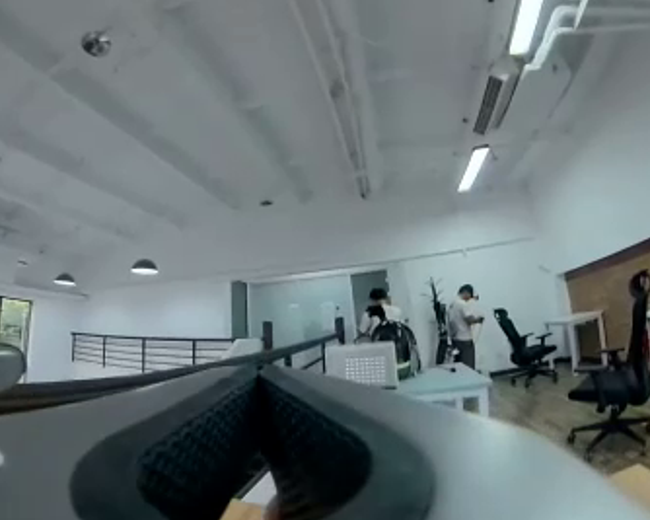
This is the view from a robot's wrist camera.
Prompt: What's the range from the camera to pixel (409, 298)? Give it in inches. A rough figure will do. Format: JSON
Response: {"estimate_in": 194}

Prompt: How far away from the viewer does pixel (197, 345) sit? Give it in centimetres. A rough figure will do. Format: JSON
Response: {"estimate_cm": 543}

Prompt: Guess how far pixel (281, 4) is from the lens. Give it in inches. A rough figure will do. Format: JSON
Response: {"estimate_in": 70}

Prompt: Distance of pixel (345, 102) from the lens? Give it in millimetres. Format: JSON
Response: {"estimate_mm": 2914}

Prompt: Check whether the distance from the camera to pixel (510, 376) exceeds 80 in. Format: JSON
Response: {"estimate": true}

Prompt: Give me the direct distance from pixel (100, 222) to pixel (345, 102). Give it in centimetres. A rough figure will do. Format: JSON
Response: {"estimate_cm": 525}

